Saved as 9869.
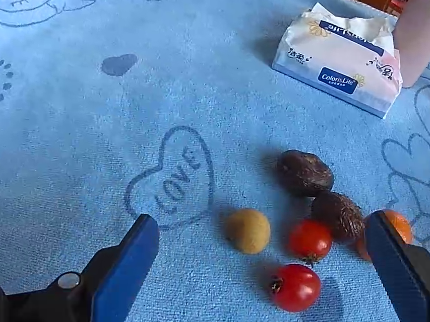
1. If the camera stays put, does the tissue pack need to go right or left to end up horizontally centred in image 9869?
left
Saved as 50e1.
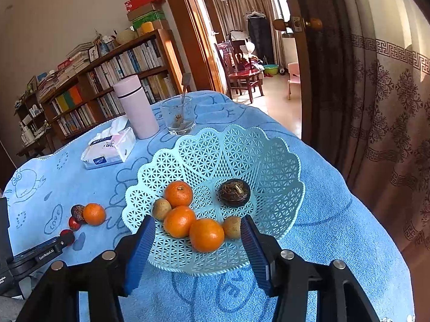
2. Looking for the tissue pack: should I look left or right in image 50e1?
left
